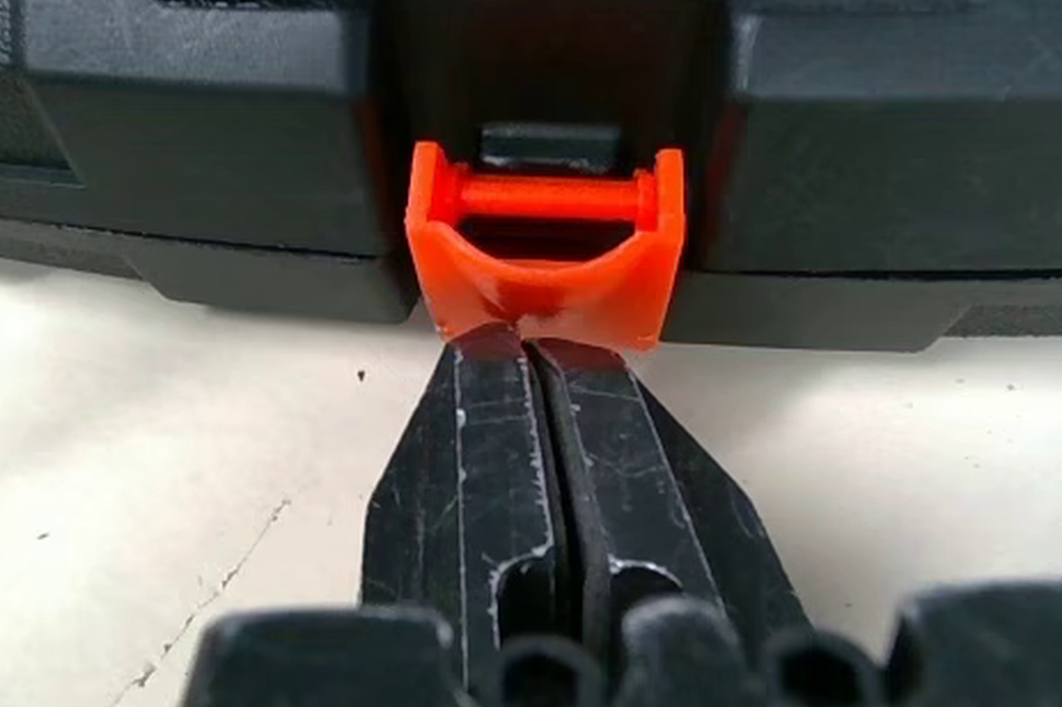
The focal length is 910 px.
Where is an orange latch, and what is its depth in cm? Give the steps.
Pixel: (606, 301)
Opposite edges: (408, 242), (679, 250)
Size in pixels = √((679 − 408)² + (250 − 242)²) = 271 px
Real size ≈ 2.9 cm
Distance from the camera = focal length × real size / size in pixels = 910 × 2.9 / 271 = 9.7 cm
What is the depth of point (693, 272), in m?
0.107
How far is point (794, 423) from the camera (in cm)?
12.2
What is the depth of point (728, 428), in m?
0.123
